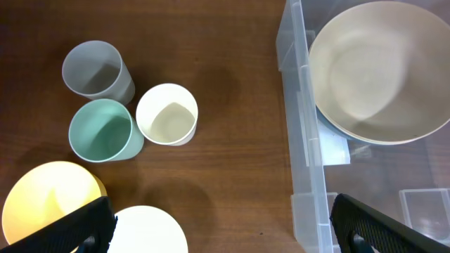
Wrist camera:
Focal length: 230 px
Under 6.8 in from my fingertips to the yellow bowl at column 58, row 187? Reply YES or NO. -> NO.
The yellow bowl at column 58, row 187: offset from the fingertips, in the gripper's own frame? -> Left by 9.6 in; down by 5.9 in; forward by 7.3 in.
